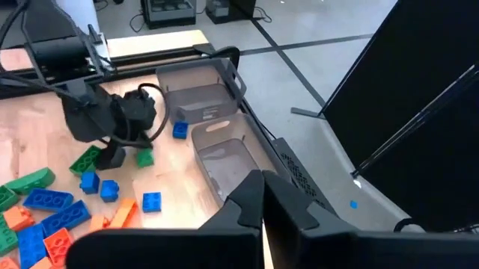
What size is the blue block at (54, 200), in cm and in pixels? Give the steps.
Physical size ≈ 7.4 cm
Edge pixels: (27, 197), (71, 203)
Apparent size = sqrt((71 - 27)^2 + (203 - 197)^2) = 44 px
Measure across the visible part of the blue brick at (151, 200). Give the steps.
Physical size ≈ 3.4 cm
Edge pixels: (151, 193), (151, 211)
Apparent size = 211 - 193 = 18 px
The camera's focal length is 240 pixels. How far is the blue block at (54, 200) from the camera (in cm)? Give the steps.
Distance from the camera = focal length * physical size / apparent size = 240 * 7.4 / 44 = 40.4 cm
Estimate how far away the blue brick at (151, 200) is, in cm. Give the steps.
Distance from the camera = focal length * physical size / apparent size = 240 * 3.4 / 18 = 45.3 cm
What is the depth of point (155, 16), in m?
2.233
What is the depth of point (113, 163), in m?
0.416
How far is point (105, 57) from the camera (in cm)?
64.8
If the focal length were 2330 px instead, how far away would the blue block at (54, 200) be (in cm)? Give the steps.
Distance from the camera = focal length * physical size / apparent size = 2330 * 7.4 / 44 = 391.9 cm
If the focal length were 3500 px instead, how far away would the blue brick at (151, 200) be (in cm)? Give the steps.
Distance from the camera = focal length * physical size / apparent size = 3500 * 3.4 / 18 = 661.1 cm
